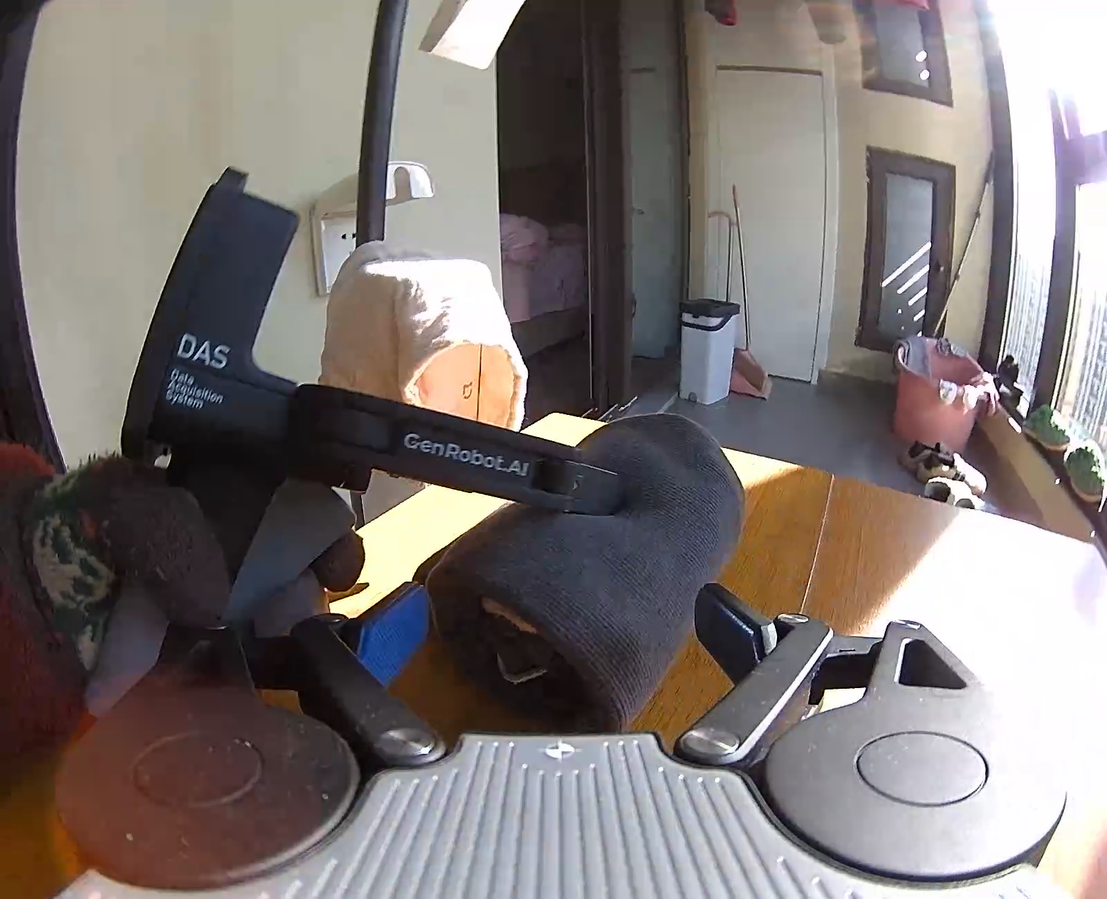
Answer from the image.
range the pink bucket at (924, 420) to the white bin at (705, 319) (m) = 0.93
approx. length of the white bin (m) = 0.41
